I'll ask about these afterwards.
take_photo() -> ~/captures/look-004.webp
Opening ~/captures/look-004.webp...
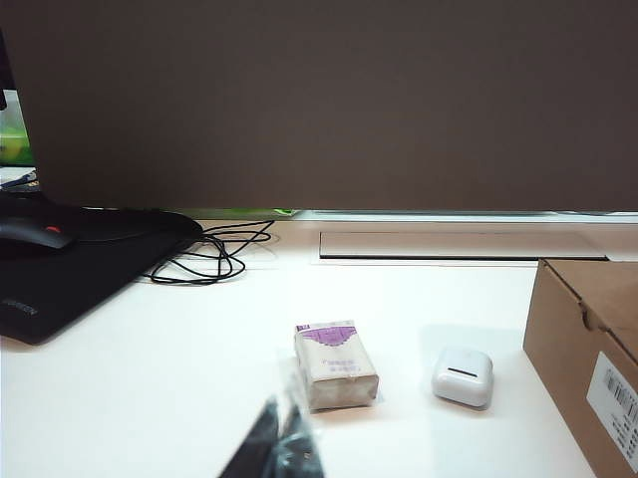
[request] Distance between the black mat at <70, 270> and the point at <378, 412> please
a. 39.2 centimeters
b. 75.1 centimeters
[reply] a.
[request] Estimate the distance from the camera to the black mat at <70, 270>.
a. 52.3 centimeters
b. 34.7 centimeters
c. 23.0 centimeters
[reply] a.
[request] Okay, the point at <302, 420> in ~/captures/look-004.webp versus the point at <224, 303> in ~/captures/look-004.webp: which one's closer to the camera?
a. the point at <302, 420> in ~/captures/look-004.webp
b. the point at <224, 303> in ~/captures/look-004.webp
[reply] a.
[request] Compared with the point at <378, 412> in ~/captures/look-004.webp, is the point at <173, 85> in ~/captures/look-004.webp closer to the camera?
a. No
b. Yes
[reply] a.
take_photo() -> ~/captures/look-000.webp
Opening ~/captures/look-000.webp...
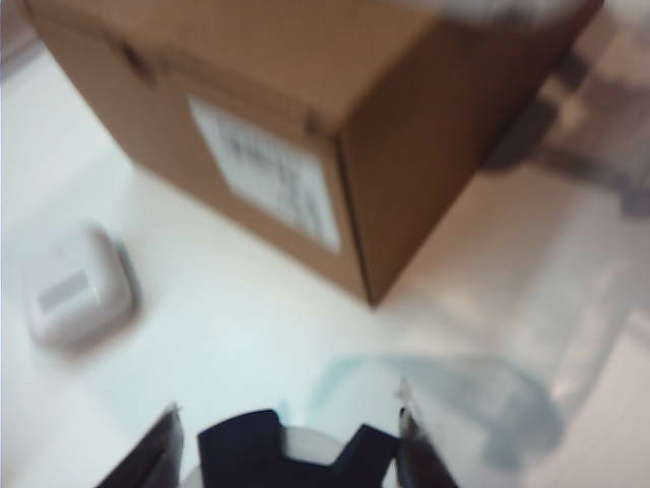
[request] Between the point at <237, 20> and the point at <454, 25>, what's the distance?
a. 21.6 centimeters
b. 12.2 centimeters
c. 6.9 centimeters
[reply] c.
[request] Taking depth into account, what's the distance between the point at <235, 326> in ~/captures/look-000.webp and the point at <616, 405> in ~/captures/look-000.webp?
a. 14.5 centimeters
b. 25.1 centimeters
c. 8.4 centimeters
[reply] a.
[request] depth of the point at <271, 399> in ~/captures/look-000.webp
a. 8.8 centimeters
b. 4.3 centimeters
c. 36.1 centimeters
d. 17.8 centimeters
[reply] d.
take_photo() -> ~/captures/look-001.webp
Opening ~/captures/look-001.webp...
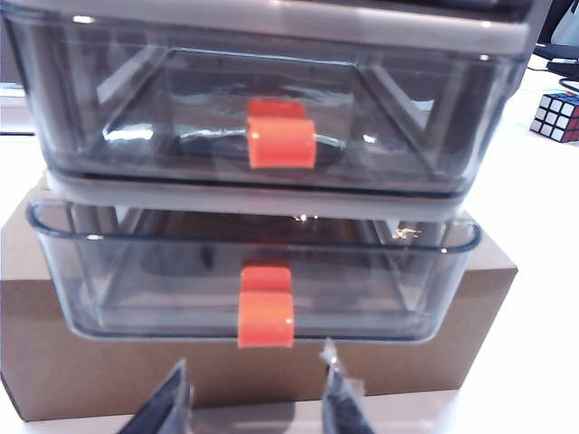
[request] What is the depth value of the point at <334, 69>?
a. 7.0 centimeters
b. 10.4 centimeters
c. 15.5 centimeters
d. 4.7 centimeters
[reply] b.
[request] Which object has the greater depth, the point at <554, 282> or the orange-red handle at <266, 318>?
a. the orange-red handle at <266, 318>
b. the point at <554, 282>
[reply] b.
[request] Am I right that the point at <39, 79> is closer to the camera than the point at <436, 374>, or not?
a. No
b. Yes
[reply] b.
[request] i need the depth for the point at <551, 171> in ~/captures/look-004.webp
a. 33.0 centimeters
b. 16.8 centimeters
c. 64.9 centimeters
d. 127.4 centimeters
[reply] c.
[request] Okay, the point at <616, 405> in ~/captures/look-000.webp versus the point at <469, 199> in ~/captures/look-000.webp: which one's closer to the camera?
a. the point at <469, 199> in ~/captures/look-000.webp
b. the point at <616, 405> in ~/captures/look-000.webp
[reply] b.
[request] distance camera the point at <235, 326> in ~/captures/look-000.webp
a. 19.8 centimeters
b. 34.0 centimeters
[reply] a.
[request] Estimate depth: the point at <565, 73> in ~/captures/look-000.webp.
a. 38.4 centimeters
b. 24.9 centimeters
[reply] b.
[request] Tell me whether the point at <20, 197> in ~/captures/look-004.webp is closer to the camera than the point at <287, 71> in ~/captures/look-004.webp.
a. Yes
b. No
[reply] b.
